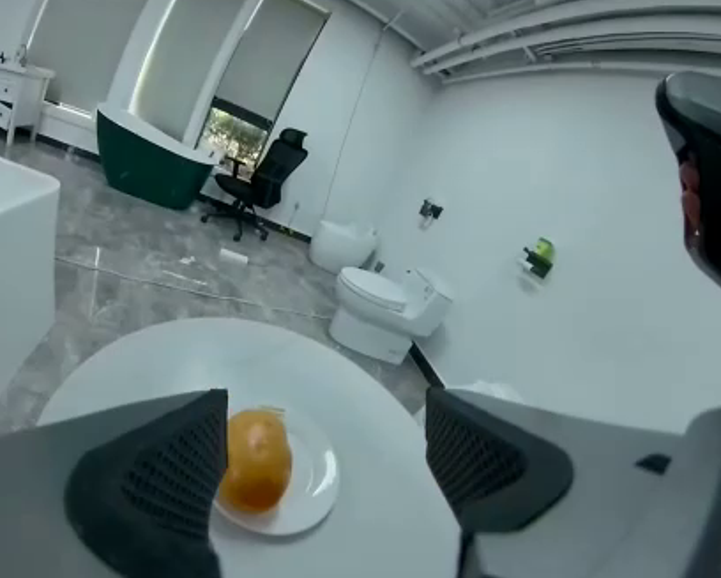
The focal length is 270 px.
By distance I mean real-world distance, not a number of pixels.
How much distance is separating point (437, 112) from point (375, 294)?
7.753 feet

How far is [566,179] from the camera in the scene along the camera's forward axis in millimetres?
1342

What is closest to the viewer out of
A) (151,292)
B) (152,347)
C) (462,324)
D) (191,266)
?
(152,347)

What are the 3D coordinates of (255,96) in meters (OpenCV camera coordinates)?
(-1.069, -2.011, 2.230)

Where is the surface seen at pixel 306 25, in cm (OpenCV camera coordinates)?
(-49.8, -273.7, 197.8)

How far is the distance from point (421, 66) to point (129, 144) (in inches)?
122.31

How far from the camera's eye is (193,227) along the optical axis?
1.920 meters

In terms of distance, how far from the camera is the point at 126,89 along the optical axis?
1642mm

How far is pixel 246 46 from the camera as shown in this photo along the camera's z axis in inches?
75.65

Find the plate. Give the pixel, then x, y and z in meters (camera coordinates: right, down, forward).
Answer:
(308, 494), at (-0.047, 0.208, 0.232)

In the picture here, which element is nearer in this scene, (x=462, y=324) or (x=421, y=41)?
(x=462, y=324)

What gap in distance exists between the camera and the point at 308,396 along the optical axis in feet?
1.195

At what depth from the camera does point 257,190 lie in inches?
89.59

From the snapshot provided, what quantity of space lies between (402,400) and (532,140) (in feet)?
6.416

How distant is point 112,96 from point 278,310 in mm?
2850

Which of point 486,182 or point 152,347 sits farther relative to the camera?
point 486,182

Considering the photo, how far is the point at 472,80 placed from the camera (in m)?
2.181

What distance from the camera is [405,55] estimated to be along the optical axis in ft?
7.823

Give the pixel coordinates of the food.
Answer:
(258, 456)
